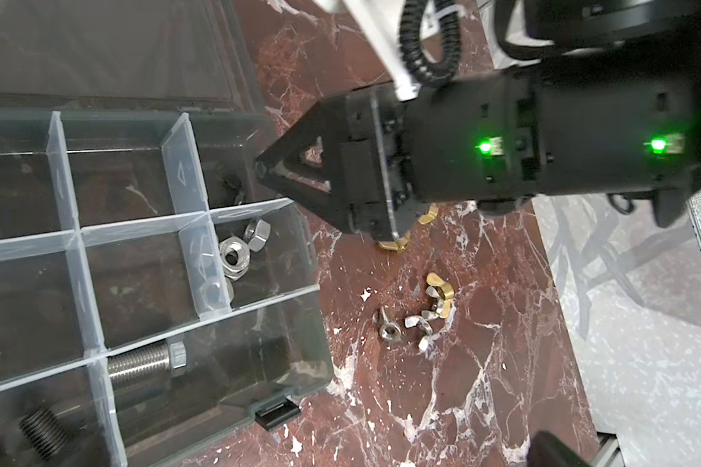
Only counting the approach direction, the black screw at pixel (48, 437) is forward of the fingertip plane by 3.5in.
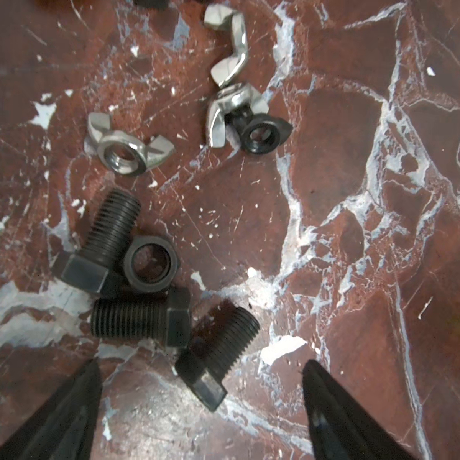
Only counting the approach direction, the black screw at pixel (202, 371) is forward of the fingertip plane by 0.3in.
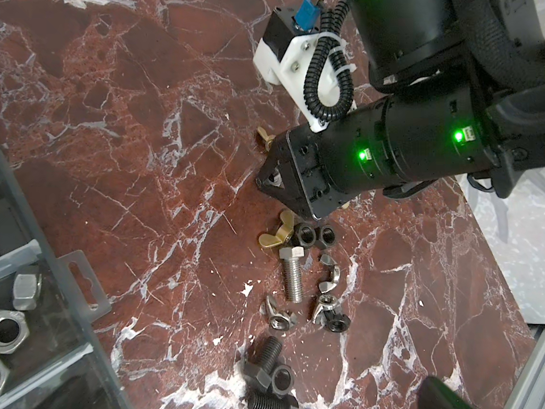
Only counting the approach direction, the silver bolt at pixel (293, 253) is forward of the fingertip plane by 7.7in.
